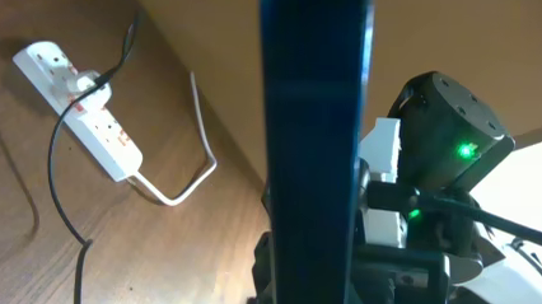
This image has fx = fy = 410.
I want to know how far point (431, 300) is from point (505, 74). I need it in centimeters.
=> Roughly 78.9 cm.
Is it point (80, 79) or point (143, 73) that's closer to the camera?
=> Point (80, 79).
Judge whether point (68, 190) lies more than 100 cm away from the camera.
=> No.
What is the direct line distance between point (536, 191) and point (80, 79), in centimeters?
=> Roughly 294.8 cm.
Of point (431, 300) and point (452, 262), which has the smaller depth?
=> Point (431, 300).
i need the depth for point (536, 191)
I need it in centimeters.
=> Roughly 263.6 cm.
